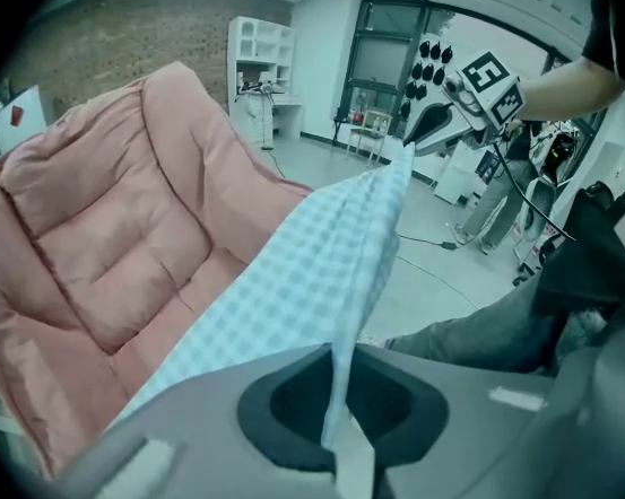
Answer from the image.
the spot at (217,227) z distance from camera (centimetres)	35.7
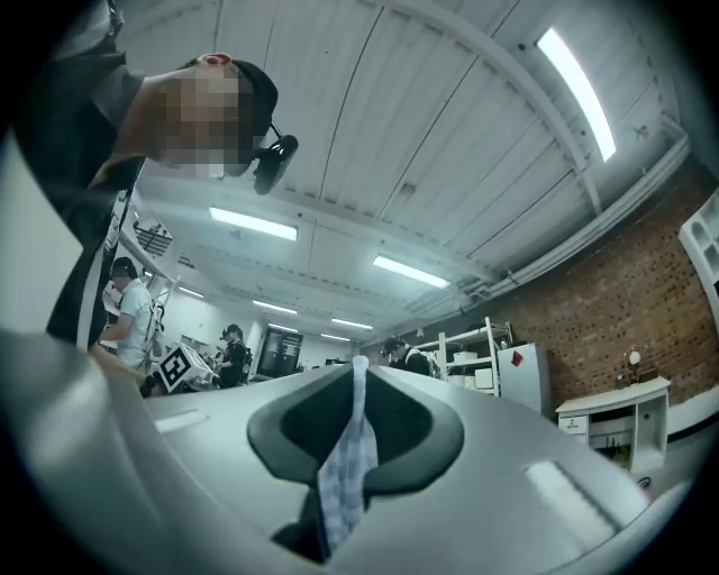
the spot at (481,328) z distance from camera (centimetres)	216.7
